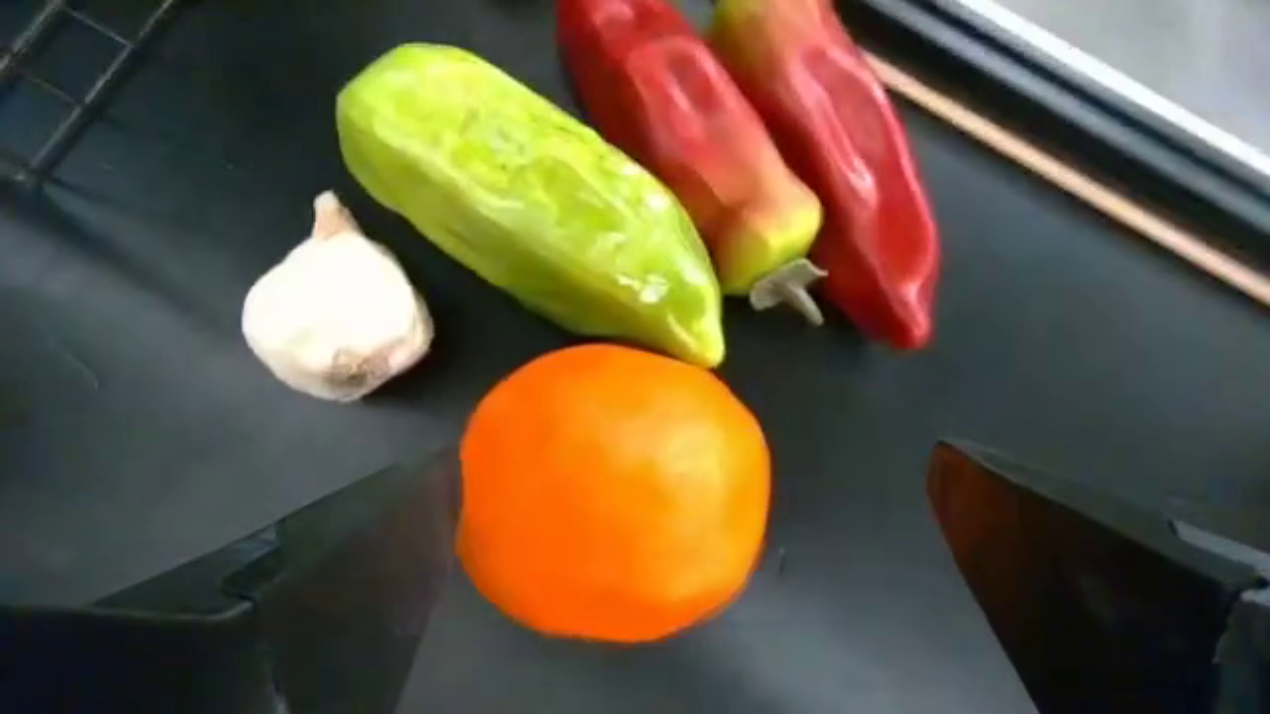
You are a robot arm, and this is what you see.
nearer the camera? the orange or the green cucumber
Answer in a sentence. The orange is closest.
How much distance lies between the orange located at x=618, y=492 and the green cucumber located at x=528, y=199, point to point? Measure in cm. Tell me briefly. Just about 7.9 centimeters.
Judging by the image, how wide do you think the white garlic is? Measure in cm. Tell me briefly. 4.5 centimeters or so.
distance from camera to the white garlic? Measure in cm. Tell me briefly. Approximately 16.4 centimeters.
